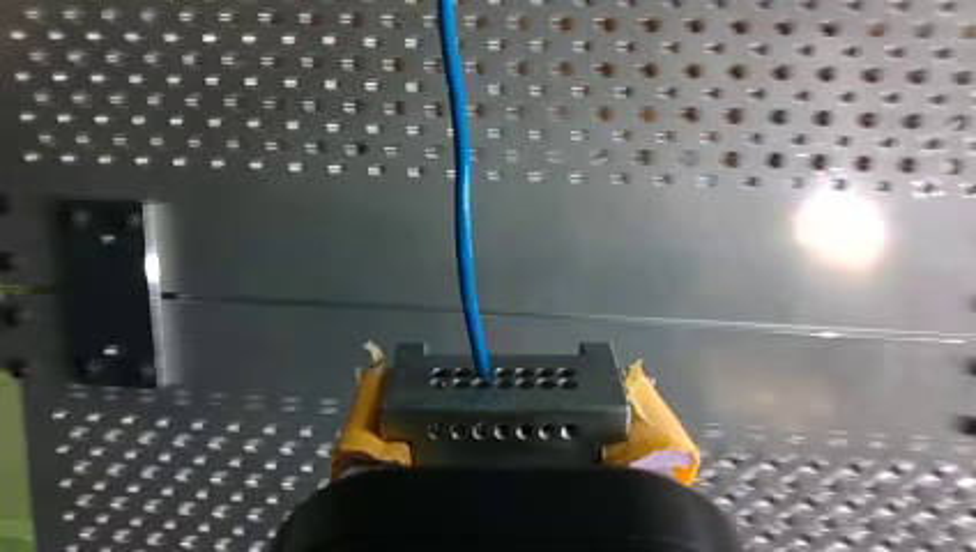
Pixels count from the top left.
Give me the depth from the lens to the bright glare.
around 32.9 cm
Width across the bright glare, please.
around 4.5 cm
